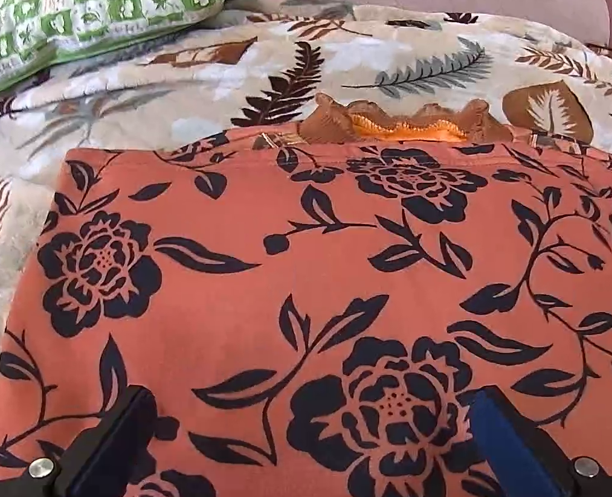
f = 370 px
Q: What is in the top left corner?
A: It is a green and white patterned item that looks like a pillow.
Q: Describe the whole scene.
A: A coral-colored cloth item printed with dark flowers and leaves is spread over a cream blanket with brown and grey leaf designs. A green and white pillow-like item sits at the upper left, and two dark gripper fingers reach in from the bottom corners.
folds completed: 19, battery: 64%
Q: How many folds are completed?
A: 19 folds
Q: Give me the range from the camera to point 516,154.
A: About 21.8 cm
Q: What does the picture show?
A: An orange-red fabric item with dark floral print lies on a leaf-patterned blanket, with the gripper's two fingers at the bottom edge.
Q: Say the depth of the green-and-white checked pillow near 69,17.
A: About 33.1 cm
